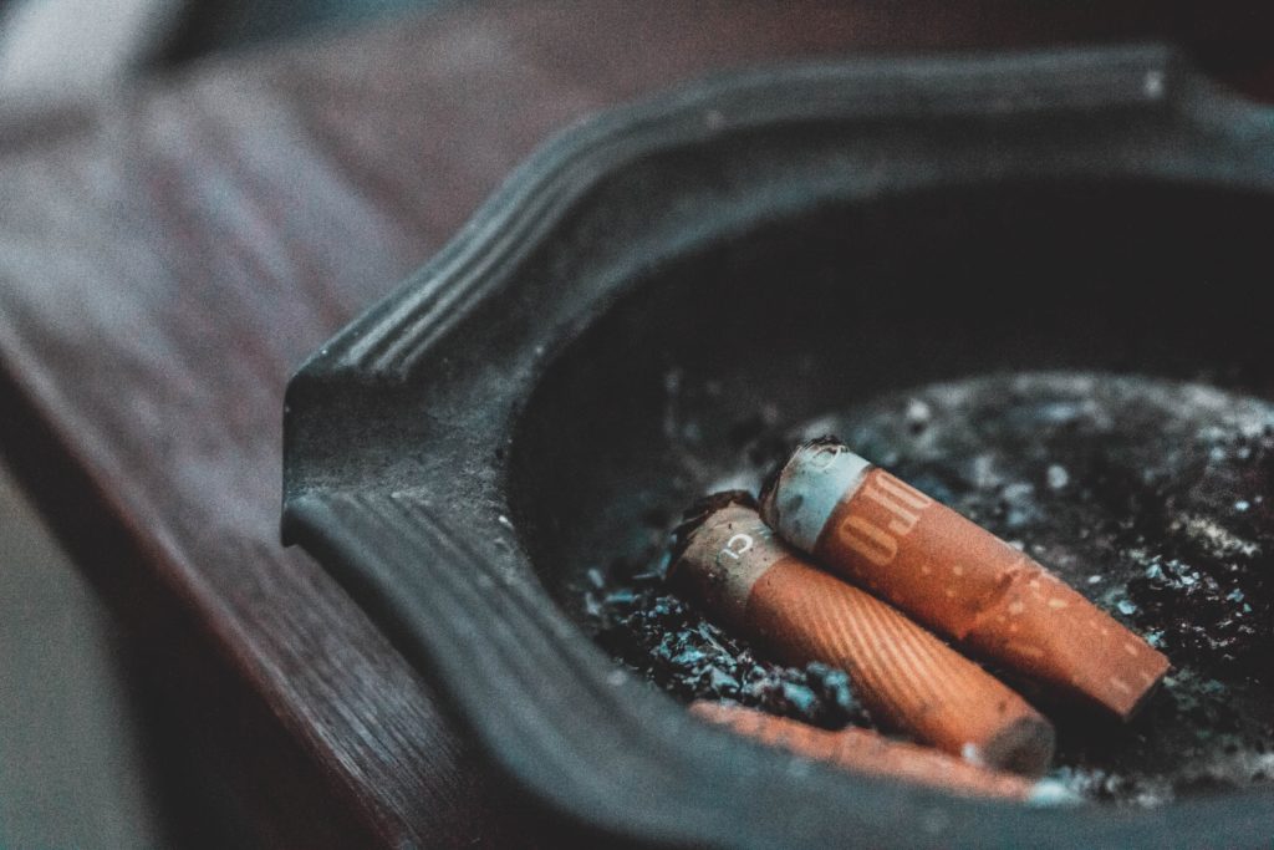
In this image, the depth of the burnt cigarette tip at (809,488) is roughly 5.2 inches.
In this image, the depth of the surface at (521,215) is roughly 5.9 inches.
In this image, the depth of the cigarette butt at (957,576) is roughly 5.1 inches.
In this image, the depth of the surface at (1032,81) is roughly 6.6 inches.
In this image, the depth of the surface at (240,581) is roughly 6.3 inches.
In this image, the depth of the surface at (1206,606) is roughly 5.5 inches.
